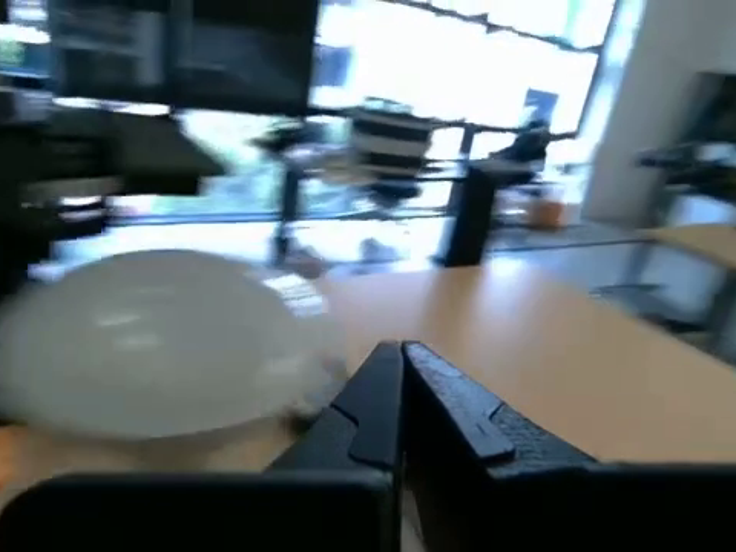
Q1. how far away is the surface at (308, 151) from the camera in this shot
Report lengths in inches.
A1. Roughly 87.5 inches.

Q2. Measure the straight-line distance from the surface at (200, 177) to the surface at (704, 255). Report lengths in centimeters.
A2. ~180.9 centimeters

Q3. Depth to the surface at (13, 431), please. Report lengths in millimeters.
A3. Around 488 millimeters.

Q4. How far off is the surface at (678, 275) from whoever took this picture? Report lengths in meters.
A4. I'd estimate 3.017 meters.

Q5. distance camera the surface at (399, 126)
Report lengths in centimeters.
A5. Depth: 219.9 centimeters.

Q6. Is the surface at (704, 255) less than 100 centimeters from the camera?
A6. Nope.

